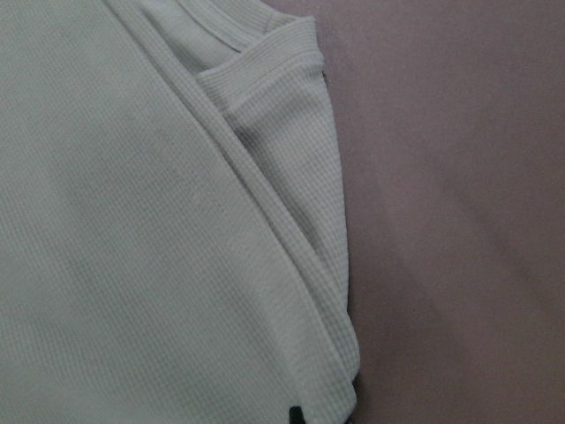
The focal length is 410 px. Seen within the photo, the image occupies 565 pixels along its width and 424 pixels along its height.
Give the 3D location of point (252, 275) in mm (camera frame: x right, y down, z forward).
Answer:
(-13, 26, 168)

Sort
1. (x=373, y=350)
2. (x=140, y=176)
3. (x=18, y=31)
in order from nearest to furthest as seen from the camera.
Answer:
(x=373, y=350) < (x=140, y=176) < (x=18, y=31)

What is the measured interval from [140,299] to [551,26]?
0.682 ft

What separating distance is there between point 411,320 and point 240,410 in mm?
78

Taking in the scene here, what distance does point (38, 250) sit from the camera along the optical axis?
0.617 feet

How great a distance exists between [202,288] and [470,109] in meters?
0.134

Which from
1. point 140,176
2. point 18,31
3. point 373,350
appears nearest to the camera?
point 373,350

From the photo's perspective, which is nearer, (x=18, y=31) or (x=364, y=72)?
(x=364, y=72)

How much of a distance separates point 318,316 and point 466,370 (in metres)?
0.060

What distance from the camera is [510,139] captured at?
163 millimetres

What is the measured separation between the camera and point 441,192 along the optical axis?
6.52 inches

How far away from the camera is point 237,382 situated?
6.55 inches

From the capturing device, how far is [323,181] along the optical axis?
173 millimetres

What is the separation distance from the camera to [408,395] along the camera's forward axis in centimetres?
15.8

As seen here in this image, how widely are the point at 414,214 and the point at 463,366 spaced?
0.061m

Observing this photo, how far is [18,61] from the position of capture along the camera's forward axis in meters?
0.207

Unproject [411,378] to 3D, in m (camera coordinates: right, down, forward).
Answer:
(0.050, 0.065, 0.158)

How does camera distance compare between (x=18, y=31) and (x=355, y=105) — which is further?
(x=18, y=31)

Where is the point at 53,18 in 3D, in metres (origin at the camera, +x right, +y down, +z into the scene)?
(-0.116, -0.097, 0.204)

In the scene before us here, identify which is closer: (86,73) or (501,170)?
(501,170)

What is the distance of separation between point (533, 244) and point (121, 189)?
17.3 centimetres

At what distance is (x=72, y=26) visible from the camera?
20.3 centimetres

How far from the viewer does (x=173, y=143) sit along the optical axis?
0.595ft
